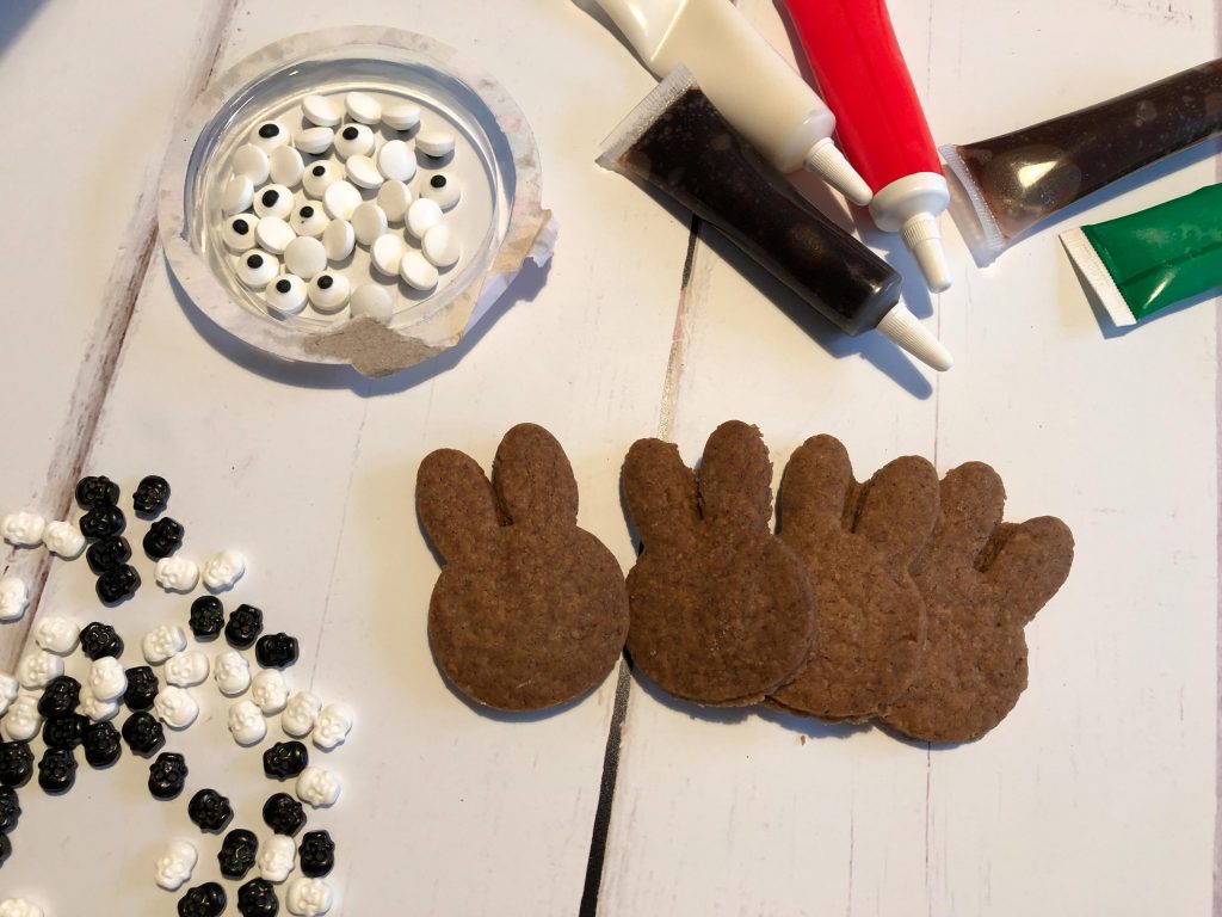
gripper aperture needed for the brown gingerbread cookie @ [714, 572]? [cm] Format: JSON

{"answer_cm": 3.6}

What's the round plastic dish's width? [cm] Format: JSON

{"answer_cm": 8.5}

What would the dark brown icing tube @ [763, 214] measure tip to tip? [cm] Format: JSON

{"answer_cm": 8.9}

